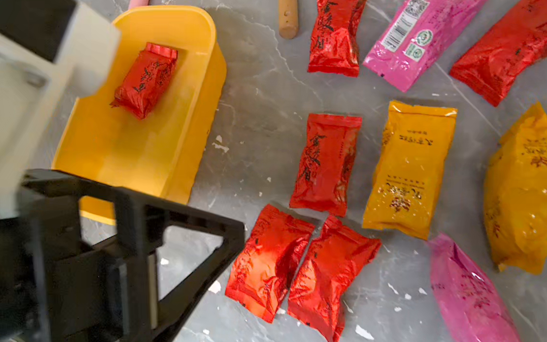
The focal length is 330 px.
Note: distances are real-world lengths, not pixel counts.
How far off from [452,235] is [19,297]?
32.0 centimetres

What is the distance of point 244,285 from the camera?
310mm

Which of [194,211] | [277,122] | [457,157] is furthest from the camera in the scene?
[277,122]

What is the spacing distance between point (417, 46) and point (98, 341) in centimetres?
34.2

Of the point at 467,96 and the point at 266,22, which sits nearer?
the point at 467,96

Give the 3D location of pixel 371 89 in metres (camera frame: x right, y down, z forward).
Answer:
(0.100, -0.079, 0.367)

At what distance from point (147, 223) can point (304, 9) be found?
0.368 meters

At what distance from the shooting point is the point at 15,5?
113 millimetres

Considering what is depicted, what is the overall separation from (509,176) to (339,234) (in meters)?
0.130

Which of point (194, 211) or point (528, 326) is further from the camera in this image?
point (528, 326)

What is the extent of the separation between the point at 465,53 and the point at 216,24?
0.946 ft

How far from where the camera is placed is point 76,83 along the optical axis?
0.131 m

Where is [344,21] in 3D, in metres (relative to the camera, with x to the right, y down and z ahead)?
(0.070, -0.142, 0.356)

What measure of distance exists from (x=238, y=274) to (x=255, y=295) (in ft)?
0.080

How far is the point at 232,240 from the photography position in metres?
0.173

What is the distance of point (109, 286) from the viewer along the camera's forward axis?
0.117 metres

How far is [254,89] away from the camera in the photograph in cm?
39.8

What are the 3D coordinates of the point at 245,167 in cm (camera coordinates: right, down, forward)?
(-3.3, -0.3, 36.9)

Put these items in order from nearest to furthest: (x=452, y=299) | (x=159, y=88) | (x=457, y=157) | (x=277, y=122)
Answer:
(x=452, y=299) → (x=457, y=157) → (x=277, y=122) → (x=159, y=88)

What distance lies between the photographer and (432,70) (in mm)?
359

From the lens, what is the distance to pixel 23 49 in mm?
114

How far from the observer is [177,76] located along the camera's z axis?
0.426m

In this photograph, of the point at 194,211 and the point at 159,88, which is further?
the point at 159,88
